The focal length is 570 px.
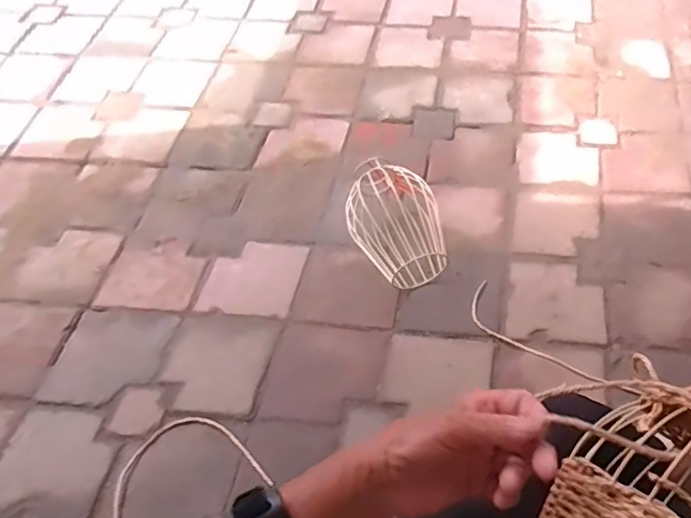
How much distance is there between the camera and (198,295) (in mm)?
1231

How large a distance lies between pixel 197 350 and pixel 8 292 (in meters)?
0.46

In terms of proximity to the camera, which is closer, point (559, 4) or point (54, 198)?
point (54, 198)

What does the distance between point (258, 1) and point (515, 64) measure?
2.820ft

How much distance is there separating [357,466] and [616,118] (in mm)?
1325

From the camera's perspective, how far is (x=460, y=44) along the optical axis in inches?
65.16

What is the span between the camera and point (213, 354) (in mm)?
1118

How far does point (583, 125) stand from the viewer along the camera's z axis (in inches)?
54.30

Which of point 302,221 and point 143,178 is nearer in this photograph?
point 302,221

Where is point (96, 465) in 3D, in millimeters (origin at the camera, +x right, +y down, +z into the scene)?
(-402, 352, 1025)

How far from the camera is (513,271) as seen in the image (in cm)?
112.3

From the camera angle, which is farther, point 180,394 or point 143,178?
point 143,178

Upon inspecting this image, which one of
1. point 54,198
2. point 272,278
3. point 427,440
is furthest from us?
point 54,198

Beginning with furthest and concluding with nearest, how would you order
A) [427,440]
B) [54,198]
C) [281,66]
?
[281,66] > [54,198] > [427,440]

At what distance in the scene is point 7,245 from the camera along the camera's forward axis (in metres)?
1.45

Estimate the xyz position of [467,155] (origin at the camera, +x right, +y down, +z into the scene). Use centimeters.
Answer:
(30.4, -24.7, 138.0)

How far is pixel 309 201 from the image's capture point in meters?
1.35

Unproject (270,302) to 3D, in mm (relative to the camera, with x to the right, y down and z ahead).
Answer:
(-136, 93, 1189)

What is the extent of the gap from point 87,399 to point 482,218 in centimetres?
83.7

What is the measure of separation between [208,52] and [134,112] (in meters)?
0.28

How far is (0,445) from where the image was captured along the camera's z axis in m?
1.08

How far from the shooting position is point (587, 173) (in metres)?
1.27

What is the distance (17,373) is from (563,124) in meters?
1.28
